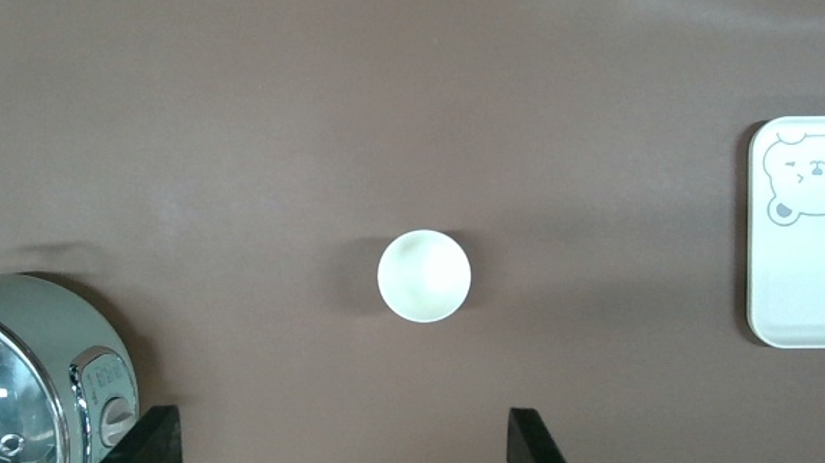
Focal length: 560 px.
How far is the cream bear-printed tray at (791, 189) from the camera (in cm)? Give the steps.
Actual size: about 22.3 cm
Edges: (790, 116), (790, 347)
Size in pixels = 347 - 116 = 231 px
Depth = focal length * actual size / size in pixels = 560 * 22.3 / 231 = 54.1 cm
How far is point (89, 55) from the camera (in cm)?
55.2
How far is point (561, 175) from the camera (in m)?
0.543
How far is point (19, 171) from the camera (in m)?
0.556
